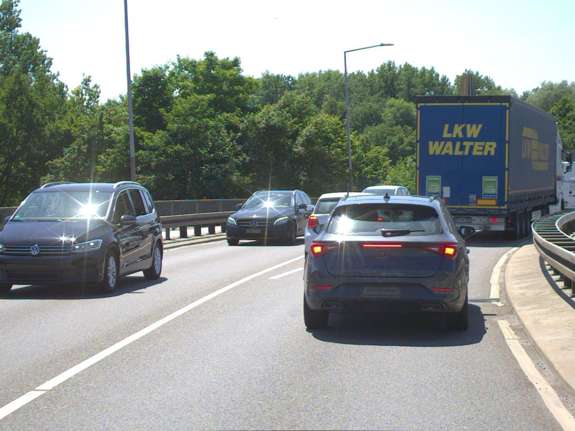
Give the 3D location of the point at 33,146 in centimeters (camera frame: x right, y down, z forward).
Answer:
(-1538, -417, 7468)

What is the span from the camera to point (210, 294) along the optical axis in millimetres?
17774

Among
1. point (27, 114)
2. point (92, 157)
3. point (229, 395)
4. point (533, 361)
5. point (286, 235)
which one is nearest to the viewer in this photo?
point (229, 395)

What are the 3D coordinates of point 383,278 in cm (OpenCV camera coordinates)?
(93, 61, 1191)

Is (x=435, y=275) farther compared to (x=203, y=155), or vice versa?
(x=203, y=155)

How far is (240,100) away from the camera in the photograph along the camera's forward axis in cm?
6861

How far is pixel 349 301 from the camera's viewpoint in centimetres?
1197

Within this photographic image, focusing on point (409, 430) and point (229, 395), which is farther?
point (229, 395)

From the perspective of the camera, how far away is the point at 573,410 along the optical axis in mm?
8505

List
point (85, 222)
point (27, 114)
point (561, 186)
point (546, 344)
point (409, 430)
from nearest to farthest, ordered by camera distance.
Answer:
point (409, 430) → point (546, 344) → point (85, 222) → point (561, 186) → point (27, 114)

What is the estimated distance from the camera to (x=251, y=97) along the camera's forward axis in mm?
67178

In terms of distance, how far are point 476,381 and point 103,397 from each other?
297cm

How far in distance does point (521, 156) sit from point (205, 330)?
68.3 feet

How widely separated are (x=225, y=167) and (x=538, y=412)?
5253 centimetres

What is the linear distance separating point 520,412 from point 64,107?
223ft

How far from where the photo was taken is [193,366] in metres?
10.7

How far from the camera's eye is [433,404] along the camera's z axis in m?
8.84

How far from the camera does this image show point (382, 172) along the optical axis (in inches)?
2976

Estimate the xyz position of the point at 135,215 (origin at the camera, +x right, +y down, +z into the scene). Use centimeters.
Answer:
(-243, 0, 1972)

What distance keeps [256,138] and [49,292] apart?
1766 inches

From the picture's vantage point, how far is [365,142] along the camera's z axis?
218 feet

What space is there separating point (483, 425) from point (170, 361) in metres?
3.83

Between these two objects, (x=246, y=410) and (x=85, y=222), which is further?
(x=85, y=222)
